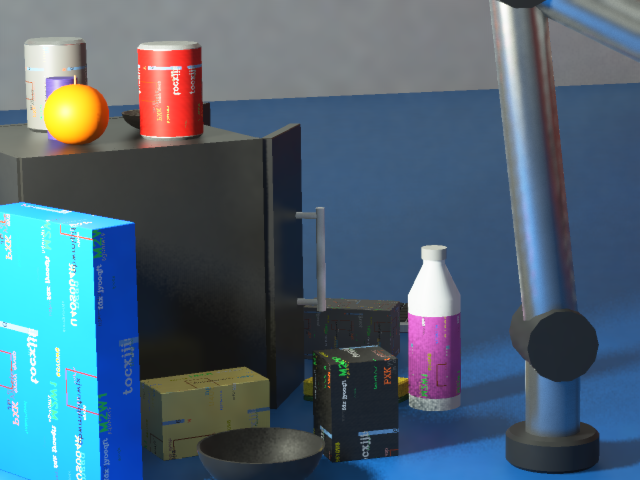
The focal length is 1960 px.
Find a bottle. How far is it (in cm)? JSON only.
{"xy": [434, 335], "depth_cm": 231.7}
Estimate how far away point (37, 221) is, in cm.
201.1
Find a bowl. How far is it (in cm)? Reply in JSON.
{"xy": [261, 451], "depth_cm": 210.3}
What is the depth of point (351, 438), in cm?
213.4
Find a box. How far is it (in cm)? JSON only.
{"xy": [352, 325], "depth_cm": 257.0}
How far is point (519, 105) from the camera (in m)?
2.03
